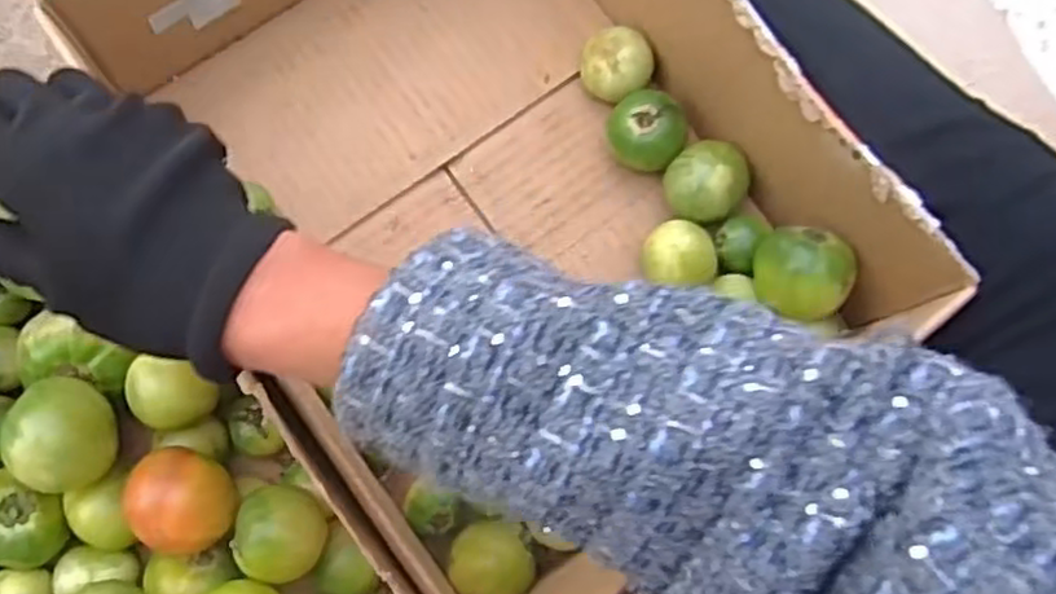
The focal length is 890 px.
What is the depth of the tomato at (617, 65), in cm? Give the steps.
Opposite edges: (614, 25), (614, 105)
Physical span ≈ 4.5 cm
Span in pixels = 105 - 25 = 80 px
Distance = focal length × physical span / span in pixels = 890 × 4.5 / 80 = 50.1 cm
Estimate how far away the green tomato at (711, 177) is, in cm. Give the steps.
Opposite edges: (661, 182), (752, 182)
Physical span ≈ 5.0 cm
Span in pixels = 752 - 661 = 91 px
Distance = focal length × physical span / span in pixels = 890 × 5.0 / 91 = 48.9 cm
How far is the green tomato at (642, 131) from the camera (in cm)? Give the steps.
Opposite edges: (648, 87), (648, 175)
Physical span ≈ 4.9 cm
Span in pixels = 175 - 87 = 88 px
Distance = focal length × physical span / span in pixels = 890 × 4.9 / 88 = 49.6 cm
